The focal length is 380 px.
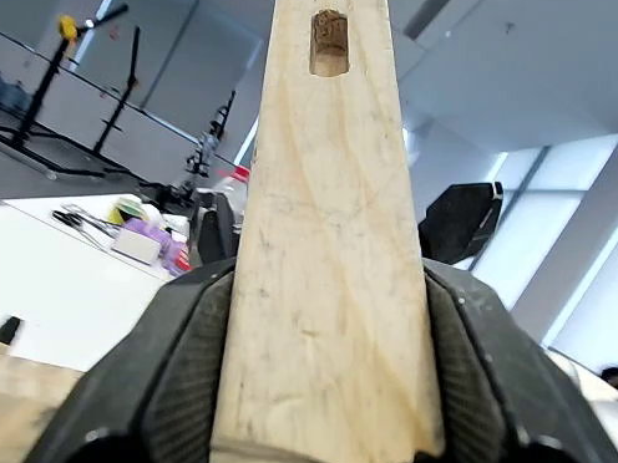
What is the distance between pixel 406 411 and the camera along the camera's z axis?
6.4cm

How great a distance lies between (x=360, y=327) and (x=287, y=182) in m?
0.04

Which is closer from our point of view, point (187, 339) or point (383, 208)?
point (187, 339)

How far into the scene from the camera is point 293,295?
7.6 cm

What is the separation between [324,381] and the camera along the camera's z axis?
0.221ft

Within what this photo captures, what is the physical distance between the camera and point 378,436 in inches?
2.46

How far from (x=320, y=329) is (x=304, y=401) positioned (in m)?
0.01

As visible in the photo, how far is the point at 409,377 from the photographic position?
6.7 cm

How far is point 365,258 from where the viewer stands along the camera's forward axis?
80mm

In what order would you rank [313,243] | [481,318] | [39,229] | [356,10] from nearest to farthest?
[481,318]
[313,243]
[356,10]
[39,229]

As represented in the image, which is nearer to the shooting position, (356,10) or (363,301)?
(363,301)

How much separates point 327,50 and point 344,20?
0.01 metres

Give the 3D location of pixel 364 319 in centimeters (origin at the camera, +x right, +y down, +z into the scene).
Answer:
(1.1, 1.7, 7.3)

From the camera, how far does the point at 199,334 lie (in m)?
0.07

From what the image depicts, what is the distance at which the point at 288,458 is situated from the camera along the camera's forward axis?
0.06m

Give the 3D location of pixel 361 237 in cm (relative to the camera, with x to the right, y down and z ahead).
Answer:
(1.2, 0.1, 8.3)
